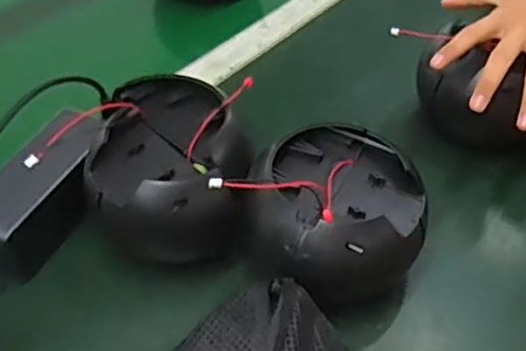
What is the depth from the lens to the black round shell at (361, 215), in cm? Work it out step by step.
Edges: (247, 215), (427, 215)
Actual size parallel to the image plane: about 13.1 cm
Size in pixels = 427 - 247 = 180 px
Focal length: about 630 px
Distance = focal length * actual size / size in pixels = 630 * 13.1 / 180 = 45.9 cm
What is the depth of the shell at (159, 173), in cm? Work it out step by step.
Edges: (171, 74), (171, 264)
Actual size parallel to the image plane: about 14.6 cm
Size in pixels = 264 - 74 = 190 px
Distance = focal length * actual size / size in pixels = 630 * 14.6 / 190 = 48.4 cm
